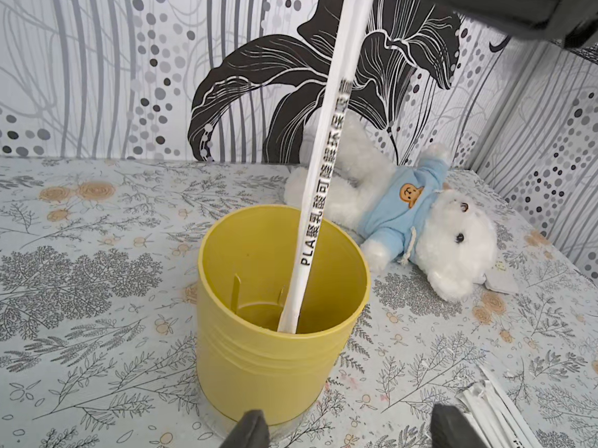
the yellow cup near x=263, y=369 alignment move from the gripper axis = 2.0 inches to the left and 3.2 inches down
